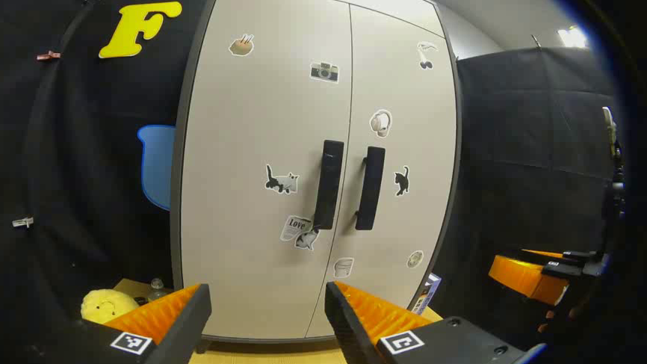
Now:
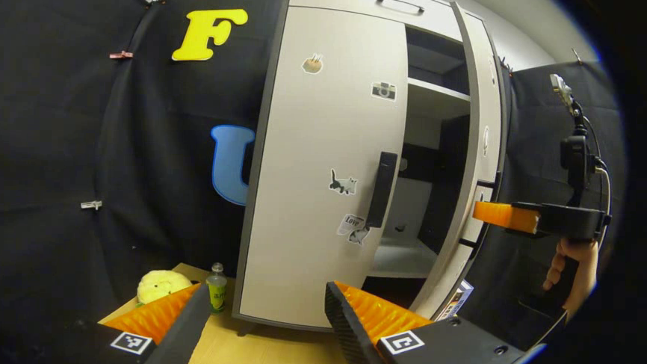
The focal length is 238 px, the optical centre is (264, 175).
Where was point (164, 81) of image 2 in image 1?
[91, 82]
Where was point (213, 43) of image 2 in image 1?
[142, 38]
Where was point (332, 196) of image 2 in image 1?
[270, 196]
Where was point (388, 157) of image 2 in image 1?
[332, 146]
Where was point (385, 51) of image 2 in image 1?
[326, 31]
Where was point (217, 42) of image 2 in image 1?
[147, 36]
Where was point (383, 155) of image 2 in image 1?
[327, 144]
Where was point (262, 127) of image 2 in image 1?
[182, 118]
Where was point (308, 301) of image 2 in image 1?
[259, 313]
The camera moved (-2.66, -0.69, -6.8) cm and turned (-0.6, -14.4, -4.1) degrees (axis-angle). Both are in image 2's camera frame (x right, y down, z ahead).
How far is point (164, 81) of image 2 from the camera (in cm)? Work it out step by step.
Match in image 1: (91, 82)
Lens distortion: too large to triangulate
Depth ~ 83.6 cm
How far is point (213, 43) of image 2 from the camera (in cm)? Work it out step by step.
Match in image 1: (142, 38)
Lens distortion: too large to triangulate
Depth ~ 80.9 cm
